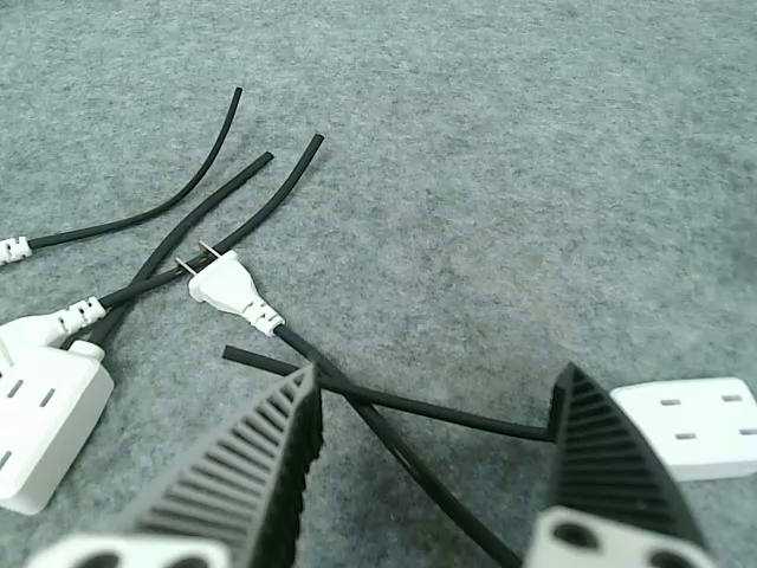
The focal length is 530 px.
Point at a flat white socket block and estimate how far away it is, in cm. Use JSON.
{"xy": [692, 427], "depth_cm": 17.3}
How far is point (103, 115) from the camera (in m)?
0.29
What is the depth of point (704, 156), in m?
0.28
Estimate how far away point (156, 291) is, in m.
0.22
